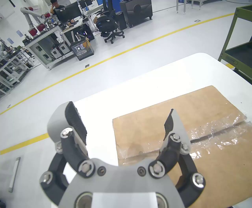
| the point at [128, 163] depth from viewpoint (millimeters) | 213 |
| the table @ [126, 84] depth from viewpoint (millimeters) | 605 |
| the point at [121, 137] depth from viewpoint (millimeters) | 254 |
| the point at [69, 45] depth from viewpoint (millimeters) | 2517 |
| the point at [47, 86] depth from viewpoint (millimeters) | 2352 |
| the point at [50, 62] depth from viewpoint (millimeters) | 2814 |
